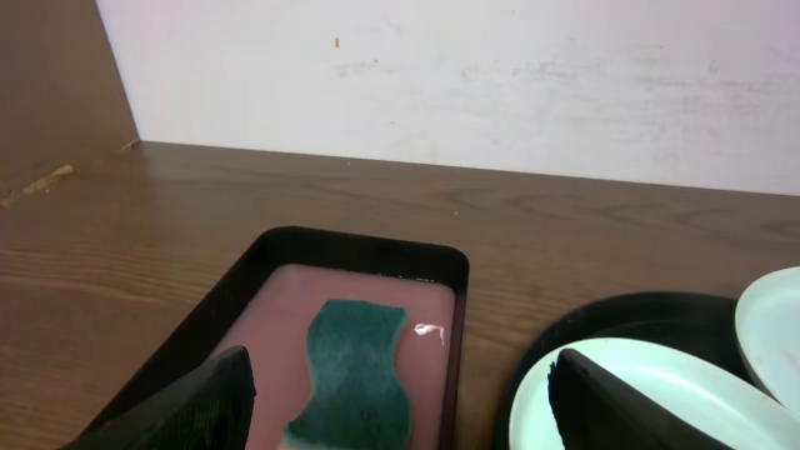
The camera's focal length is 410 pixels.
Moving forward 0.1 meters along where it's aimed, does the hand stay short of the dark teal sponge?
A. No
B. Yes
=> A
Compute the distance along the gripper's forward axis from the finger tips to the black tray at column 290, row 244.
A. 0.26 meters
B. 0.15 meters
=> A
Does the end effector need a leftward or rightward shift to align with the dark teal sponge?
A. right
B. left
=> B
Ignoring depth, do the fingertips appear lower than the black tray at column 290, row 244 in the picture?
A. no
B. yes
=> B
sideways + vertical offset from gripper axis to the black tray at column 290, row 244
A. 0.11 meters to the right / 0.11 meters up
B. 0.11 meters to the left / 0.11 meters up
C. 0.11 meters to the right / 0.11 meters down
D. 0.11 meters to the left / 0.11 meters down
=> D
